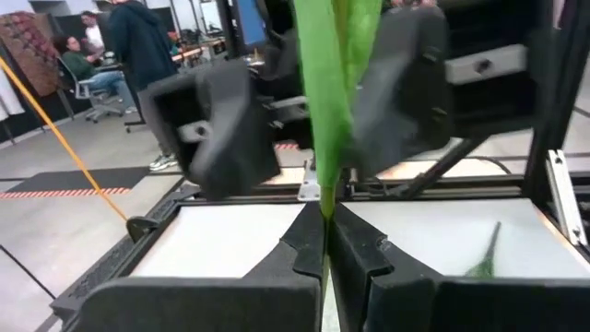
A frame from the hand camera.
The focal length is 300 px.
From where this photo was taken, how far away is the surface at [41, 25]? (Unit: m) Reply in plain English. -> About 4.46m.
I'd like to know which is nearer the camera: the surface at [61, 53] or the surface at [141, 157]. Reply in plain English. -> The surface at [141, 157], I think.
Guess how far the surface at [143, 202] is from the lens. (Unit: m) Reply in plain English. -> Depth: 2.53m.
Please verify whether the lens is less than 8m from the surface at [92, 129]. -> Yes
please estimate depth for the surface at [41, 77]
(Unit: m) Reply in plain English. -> Estimated at 4.62m.
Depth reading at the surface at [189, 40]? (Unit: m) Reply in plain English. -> It's about 4.86m away.
